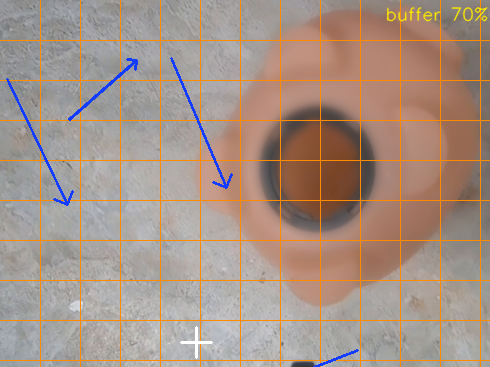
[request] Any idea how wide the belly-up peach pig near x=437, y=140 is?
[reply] 11.4 centimeters
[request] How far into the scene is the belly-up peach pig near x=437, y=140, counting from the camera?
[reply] 15.3 centimeters
